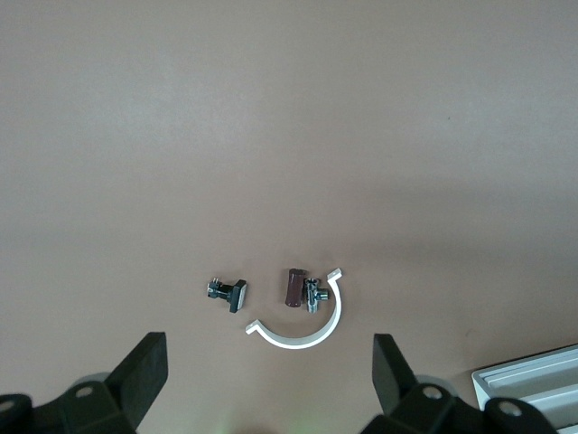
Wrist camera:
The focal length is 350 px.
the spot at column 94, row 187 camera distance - 590 mm
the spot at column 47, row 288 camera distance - 629 mm
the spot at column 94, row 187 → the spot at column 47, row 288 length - 213 mm
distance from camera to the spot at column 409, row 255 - 606 mm
